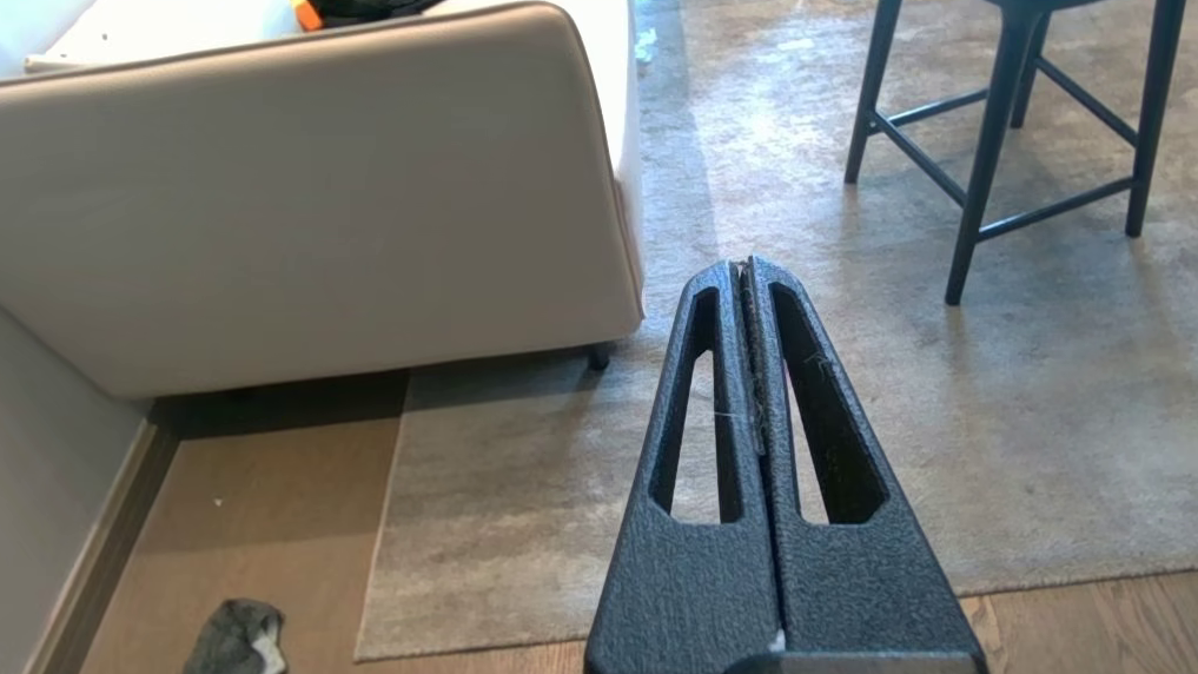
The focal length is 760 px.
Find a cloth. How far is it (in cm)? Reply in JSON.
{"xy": [231, 651], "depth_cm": 103.3}
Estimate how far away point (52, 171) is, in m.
0.861
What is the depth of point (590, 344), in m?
1.264
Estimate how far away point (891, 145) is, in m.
1.598
